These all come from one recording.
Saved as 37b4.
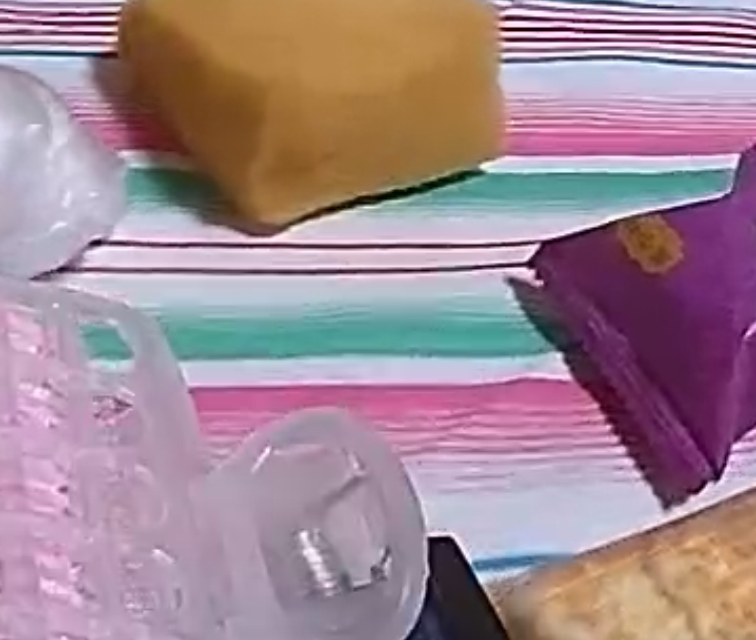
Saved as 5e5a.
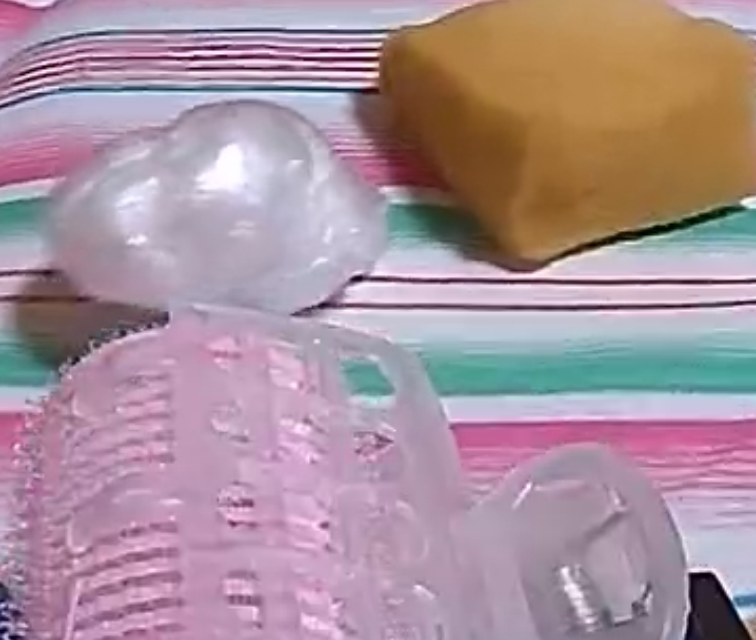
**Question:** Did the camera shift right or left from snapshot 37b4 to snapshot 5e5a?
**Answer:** left

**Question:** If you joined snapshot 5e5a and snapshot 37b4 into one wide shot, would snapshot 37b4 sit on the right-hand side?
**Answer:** yes

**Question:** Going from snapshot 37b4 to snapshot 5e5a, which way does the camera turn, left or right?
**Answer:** left

